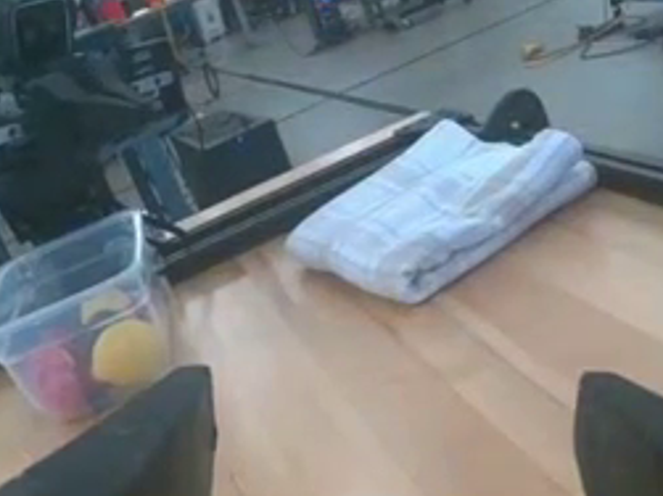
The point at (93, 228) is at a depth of 66.9 cm.
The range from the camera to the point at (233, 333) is 61.5 cm.
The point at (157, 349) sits 57.8 cm from the camera.
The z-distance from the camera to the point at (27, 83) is 58.5 cm.
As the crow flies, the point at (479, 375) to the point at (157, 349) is 23.3 cm.
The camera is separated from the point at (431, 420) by 43.0 cm.
